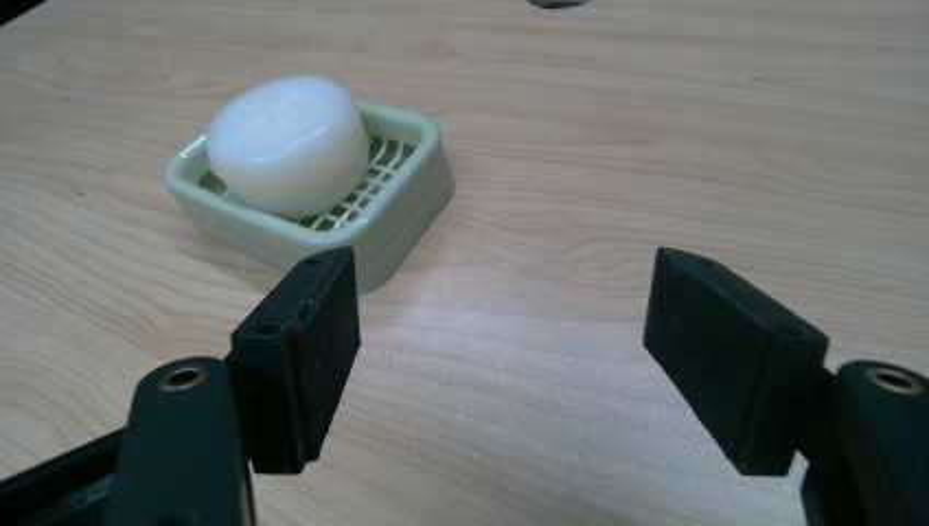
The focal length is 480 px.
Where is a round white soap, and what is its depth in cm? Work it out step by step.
Location: (285, 134)
Edges: (215, 173), (363, 124)
Size in the image = √((363 − 215)² + (173 − 124)²) = 156 px
Actual size ≈ 6.4 cm
Distance from the camera = focal length × actual size / size in the image = 480 × 6.4 / 156 = 19.7 cm
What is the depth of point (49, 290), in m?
0.232
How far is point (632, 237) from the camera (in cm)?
19.8
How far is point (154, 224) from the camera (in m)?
0.250
